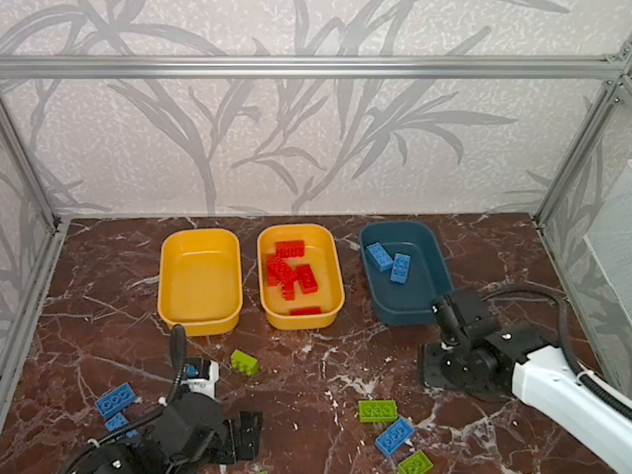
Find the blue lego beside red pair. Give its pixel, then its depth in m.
(384, 261), 1.125 m
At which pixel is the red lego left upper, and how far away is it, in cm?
(305, 274), 109.9 cm
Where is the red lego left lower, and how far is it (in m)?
(292, 248), 1.146 m
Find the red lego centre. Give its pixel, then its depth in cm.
(275, 265), 107.4 cm
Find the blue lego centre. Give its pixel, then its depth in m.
(394, 437), 0.880 m
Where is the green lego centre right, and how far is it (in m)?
(370, 411), 0.911 m
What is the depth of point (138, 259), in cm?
115.6
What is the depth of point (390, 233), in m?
1.110
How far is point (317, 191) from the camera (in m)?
1.216
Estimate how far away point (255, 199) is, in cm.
123.4
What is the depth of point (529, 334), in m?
0.607
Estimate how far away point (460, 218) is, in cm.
123.7
